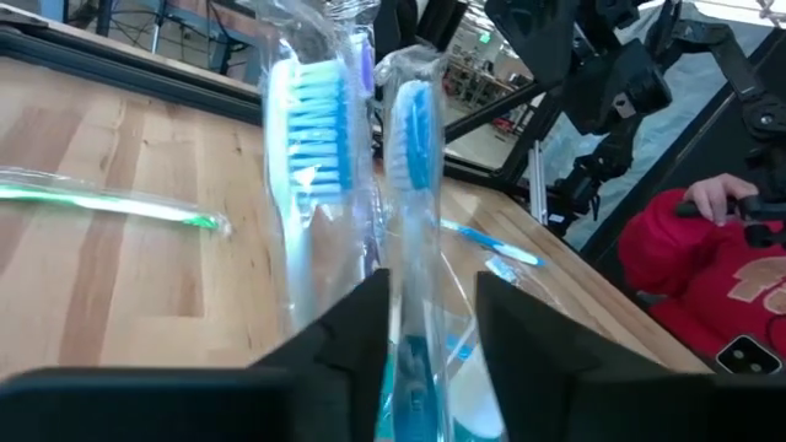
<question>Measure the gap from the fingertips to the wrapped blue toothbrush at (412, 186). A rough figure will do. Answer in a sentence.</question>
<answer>The straight-line distance between the gripper tips and the wrapped blue toothbrush at (412, 186) is 0.03 m.</answer>
